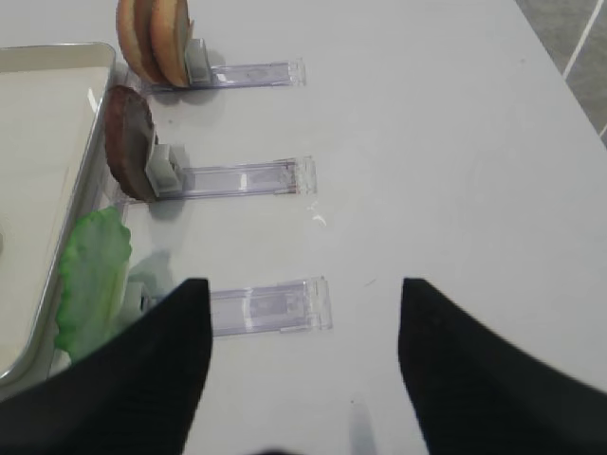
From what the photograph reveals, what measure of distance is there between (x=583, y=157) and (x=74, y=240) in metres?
0.417

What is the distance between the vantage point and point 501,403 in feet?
0.223

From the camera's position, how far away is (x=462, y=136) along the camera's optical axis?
0.441 metres

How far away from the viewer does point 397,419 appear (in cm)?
29.6

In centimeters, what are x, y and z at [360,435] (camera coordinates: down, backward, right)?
(13.9, -29.1, 3.4)

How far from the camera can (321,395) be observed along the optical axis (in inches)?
12.00

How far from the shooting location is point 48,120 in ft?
1.528

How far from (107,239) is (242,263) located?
0.344 ft

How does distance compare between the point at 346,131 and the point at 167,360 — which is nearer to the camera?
the point at 167,360

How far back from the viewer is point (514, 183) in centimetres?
40.6

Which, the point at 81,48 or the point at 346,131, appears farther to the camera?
the point at 81,48

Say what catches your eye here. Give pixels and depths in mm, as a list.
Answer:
- leaf (93, 275): 271 mm

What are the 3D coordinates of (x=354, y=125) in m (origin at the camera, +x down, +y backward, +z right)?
(-0.085, -0.454, 0.047)

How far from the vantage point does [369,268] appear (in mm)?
359

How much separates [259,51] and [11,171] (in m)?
0.279

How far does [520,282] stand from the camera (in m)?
0.350

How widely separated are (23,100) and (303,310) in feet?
1.230

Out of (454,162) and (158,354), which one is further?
(454,162)
